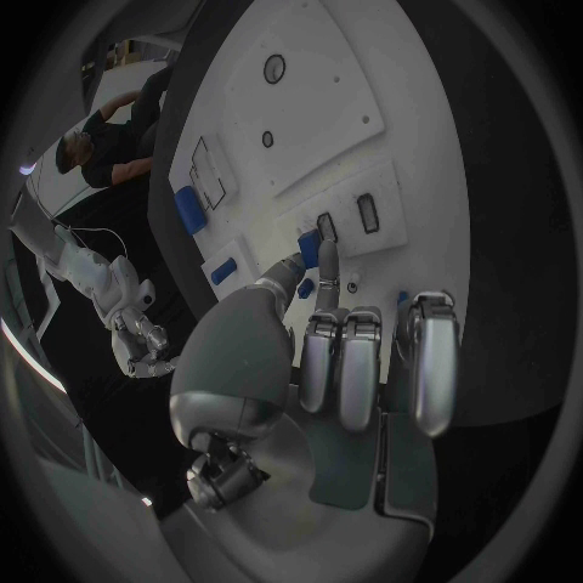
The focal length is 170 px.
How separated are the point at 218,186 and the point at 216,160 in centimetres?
2.4

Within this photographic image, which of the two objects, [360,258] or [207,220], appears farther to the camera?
[207,220]

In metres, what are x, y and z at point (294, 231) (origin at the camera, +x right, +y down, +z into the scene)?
(0.000, -0.047, 0.158)

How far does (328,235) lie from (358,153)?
0.060 metres

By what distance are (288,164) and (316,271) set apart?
9.1 centimetres

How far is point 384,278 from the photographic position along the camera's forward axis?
138 millimetres

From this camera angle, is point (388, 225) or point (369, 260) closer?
point (388, 225)

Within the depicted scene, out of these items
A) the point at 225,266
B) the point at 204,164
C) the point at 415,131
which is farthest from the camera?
the point at 225,266

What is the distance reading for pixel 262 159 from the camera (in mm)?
136

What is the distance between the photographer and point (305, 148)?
11.2 cm

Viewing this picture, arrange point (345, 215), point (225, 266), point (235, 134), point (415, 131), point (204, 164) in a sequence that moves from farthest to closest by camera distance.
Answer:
point (225, 266), point (204, 164), point (235, 134), point (345, 215), point (415, 131)

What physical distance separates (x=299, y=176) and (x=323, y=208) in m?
0.030

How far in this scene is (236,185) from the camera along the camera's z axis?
0.175 m

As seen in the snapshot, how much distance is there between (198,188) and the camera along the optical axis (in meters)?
0.203

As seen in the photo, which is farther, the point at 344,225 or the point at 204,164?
the point at 204,164

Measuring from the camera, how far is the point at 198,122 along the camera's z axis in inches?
6.25

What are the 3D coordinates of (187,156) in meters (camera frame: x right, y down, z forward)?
(-0.170, -0.174, 0.200)

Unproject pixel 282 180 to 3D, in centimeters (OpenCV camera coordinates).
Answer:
(-1.1, -8.0, 13.7)

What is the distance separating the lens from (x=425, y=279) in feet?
0.377

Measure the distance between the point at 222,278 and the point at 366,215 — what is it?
0.186 m

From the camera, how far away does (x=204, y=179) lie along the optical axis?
0.595 feet

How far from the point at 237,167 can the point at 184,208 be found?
4.57 inches

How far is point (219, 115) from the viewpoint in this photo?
0.463 feet
